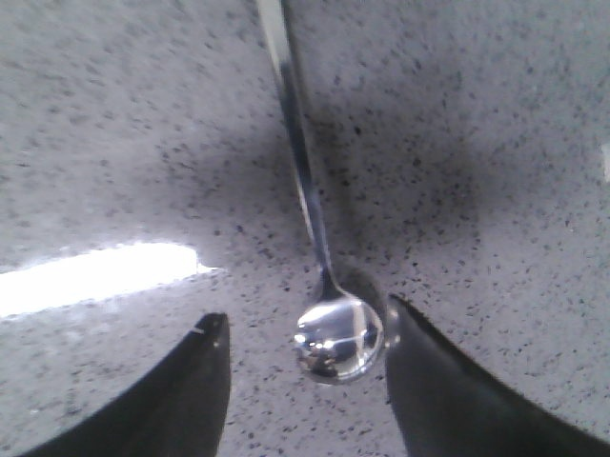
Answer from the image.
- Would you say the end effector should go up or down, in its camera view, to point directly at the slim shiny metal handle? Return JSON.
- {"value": "up"}
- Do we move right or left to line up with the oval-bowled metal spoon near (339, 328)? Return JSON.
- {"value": "right"}
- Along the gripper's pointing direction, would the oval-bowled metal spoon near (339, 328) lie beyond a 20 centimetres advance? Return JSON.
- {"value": false}
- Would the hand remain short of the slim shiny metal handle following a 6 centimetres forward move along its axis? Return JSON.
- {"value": true}
